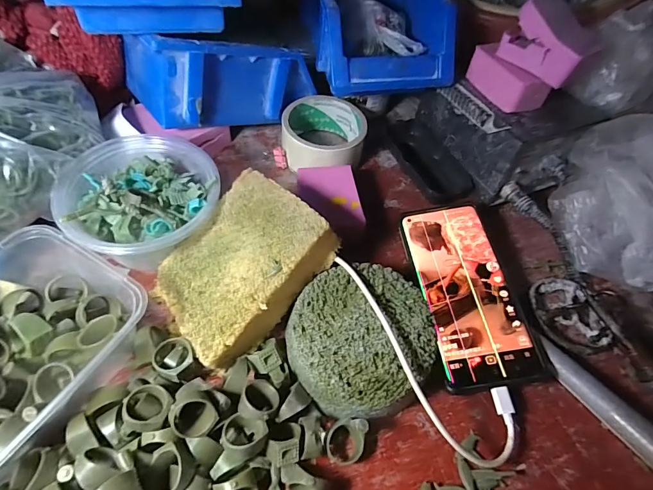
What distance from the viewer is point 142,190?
28.8 centimetres

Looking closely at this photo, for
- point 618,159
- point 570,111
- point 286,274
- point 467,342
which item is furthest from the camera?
point 570,111

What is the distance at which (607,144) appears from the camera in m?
0.324

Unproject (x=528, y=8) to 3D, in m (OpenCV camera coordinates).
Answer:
(0.167, -0.196, 0.310)

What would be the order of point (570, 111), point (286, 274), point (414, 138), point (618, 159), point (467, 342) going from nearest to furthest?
point (286, 274) → point (467, 342) → point (618, 159) → point (570, 111) → point (414, 138)

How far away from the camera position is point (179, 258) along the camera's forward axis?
28.2 centimetres

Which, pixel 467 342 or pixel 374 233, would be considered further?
pixel 374 233

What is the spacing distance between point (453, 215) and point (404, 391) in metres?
0.176

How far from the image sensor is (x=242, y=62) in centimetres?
34.8

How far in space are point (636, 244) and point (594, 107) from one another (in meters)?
0.137

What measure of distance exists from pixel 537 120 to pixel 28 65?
0.445 m

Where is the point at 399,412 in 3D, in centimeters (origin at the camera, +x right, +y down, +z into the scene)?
(5.3, 12.1, 27.1)

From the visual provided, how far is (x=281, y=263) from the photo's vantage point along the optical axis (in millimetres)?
259

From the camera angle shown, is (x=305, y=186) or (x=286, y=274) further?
(x=305, y=186)

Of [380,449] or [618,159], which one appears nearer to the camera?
[380,449]

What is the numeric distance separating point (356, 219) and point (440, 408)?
6.41 inches

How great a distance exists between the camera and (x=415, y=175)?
0.377 metres

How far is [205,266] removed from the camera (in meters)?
0.274

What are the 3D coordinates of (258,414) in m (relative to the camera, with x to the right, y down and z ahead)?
(-0.043, 0.106, 0.234)

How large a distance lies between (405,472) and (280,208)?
0.200 metres

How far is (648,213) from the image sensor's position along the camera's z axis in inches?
12.54

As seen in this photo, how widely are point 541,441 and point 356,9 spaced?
1.341ft

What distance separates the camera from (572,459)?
0.866 feet
